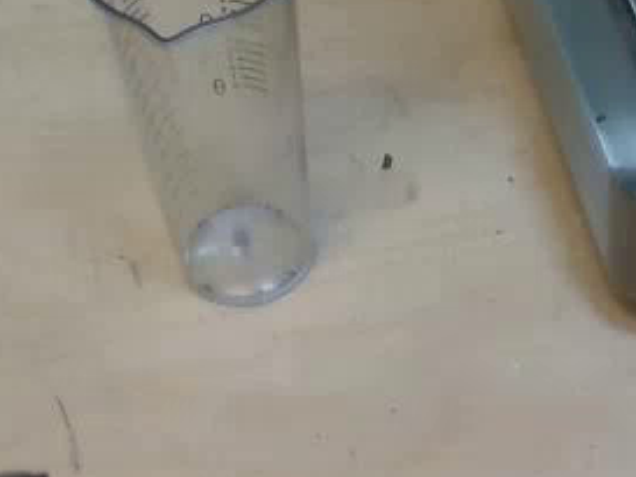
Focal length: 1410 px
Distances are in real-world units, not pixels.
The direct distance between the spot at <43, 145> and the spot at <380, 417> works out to 6.2 inches.
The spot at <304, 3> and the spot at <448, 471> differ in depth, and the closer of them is the spot at <448, 471>.
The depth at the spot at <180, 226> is 15.8 inches.
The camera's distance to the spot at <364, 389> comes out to 15.7 inches.
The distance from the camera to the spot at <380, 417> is 15.4 inches.
